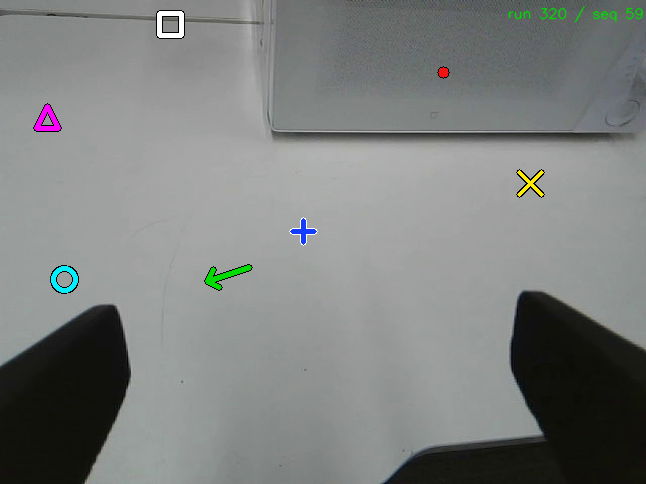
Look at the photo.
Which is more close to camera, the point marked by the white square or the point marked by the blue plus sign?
The point marked by the blue plus sign

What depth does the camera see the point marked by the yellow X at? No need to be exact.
Around 52 cm

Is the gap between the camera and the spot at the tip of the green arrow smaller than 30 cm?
No

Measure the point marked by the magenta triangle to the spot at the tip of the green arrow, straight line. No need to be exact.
Around 23 cm

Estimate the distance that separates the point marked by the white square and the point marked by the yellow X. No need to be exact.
Around 40 cm

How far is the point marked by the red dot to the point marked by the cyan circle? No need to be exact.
Around 32 cm

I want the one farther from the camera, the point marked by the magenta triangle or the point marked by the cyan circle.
The point marked by the magenta triangle

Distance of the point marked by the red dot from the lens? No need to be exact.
Around 49 cm

